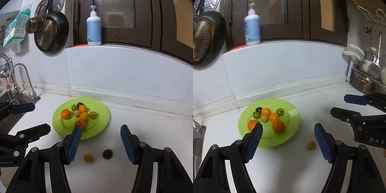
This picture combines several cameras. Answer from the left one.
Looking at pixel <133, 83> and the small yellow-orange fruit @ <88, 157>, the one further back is pixel <133, 83>.
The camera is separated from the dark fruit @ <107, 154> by 199 millimeters.
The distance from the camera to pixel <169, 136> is 234 millimeters.
